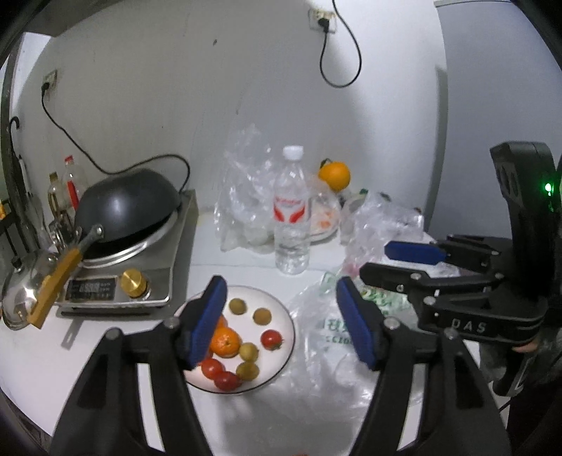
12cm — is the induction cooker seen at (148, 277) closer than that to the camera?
No.
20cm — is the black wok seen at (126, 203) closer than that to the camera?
No.
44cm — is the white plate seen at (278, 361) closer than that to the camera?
Yes.
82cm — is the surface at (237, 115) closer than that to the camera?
Yes.
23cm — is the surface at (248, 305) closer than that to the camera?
No.
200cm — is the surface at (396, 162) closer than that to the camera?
Yes.
